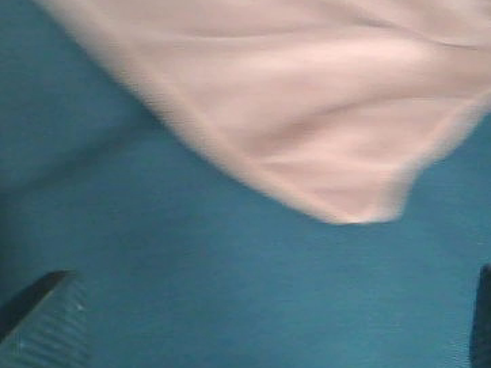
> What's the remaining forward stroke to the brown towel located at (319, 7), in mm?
Close to 352 millimetres.
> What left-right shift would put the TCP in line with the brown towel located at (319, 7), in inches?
Looks like 1.3 inches to the right.
